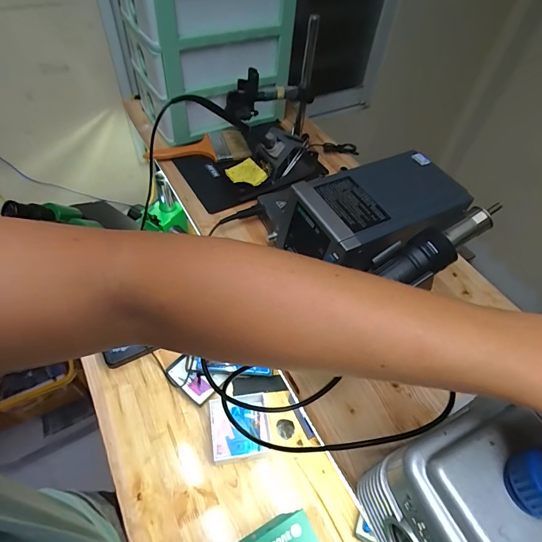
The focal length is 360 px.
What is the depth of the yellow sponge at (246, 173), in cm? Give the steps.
Edge pixels: (233, 183), (262, 168)
Real size ≈ 5.4 cm
Size in pixels = √((262 - 233)² + (183 - 168)²) = 33 px
Distance = focal length × real size / size in pixels = 360 × 5.4 / 33 = 58.9 cm
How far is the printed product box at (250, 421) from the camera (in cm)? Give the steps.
Edge pixels: (241, 396), (249, 457)
Real size ≈ 11.0 cm
Size in pixels = √((249 - 241)² + (457 - 396)²) = 62 px
Distance = focal length × real size / size in pixels = 360 × 11.0 / 62 = 63.9 cm
